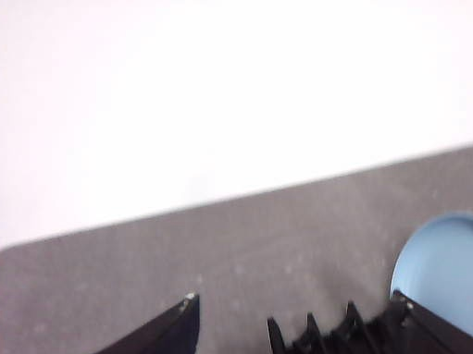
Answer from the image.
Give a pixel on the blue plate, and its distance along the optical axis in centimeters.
<463, 277>, 50.2 cm
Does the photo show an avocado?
no
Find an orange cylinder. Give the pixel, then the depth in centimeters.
orange cylinder not visible
